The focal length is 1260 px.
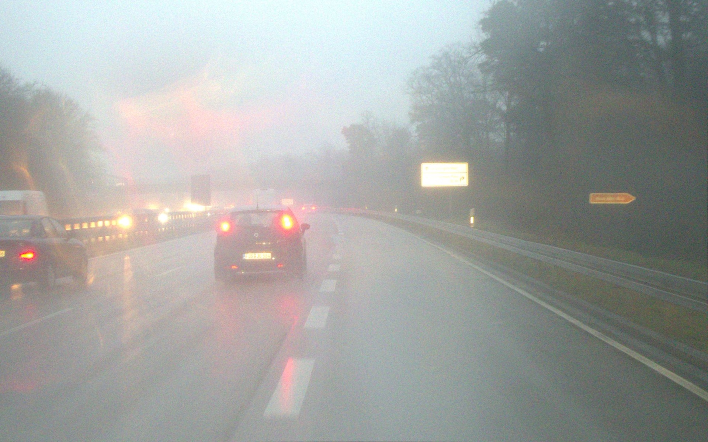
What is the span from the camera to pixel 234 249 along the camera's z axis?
73.5 feet

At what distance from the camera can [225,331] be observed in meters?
22.3

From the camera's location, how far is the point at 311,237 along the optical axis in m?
22.5

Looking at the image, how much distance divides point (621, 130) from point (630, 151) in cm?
76

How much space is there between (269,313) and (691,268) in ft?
40.9

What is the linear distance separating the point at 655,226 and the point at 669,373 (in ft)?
105

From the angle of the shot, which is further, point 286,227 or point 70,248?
point 286,227

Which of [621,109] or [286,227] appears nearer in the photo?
[286,227]

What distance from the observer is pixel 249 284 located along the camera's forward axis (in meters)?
22.4

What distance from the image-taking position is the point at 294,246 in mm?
22448

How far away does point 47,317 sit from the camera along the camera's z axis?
2034 centimetres

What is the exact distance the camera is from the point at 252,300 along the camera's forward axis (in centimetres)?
2228

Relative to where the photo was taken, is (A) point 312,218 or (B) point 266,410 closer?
(B) point 266,410

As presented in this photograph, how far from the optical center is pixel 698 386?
10.7 metres

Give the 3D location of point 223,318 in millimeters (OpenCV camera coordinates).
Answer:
(-2252, 1786, 22193)

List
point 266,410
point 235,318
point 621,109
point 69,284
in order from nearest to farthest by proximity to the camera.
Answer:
1. point 266,410
2. point 69,284
3. point 235,318
4. point 621,109

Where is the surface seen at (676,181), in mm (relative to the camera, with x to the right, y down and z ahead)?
(10893, -1179, 42398)

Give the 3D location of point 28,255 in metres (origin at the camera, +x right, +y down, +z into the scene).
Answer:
(-5.15, 0.62, 20.17)

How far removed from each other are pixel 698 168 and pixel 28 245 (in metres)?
27.7

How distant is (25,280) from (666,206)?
2743cm

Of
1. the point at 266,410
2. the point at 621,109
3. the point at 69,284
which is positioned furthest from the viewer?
the point at 621,109

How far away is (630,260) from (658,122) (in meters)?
4.72

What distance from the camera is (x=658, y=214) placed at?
42.6m
